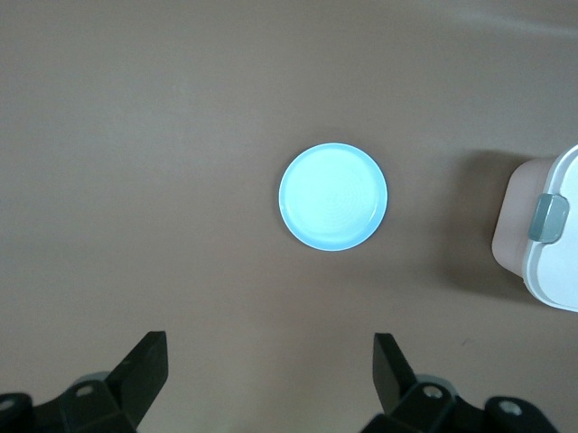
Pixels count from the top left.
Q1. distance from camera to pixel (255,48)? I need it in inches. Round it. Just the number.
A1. 23

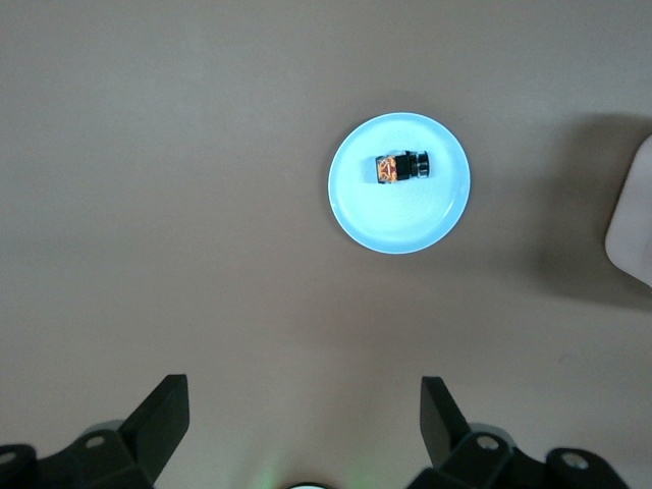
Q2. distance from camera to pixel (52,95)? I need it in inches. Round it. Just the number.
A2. 21

